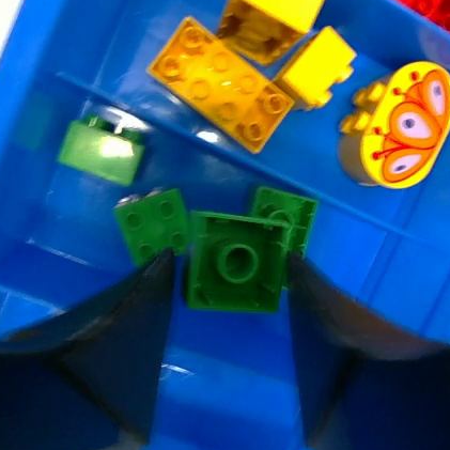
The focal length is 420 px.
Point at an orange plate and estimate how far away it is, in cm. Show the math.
Pixel: (221, 82)
Edge pixels: (167, 43), (276, 127)
Apparent size = √((276 - 167)² + (127 - 43)²) = 138 px
True size ≈ 6.4 cm
Depth = focal length · true size / apparent size = 420 · 6.4 / 138 = 19.5 cm
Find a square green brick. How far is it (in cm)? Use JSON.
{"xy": [237, 239], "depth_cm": 15.5}
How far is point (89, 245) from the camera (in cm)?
21.3
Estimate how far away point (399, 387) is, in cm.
5.7
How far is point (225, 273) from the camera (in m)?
0.147
